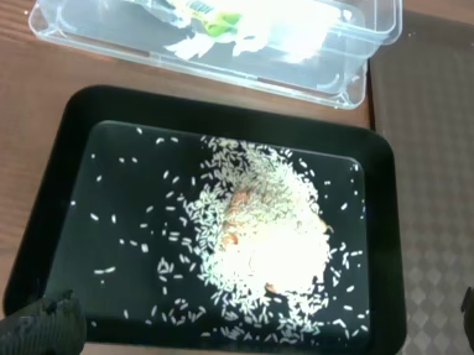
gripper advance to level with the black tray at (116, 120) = 0.258m
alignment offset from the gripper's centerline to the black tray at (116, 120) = 0.132m to the left and 0.046m down
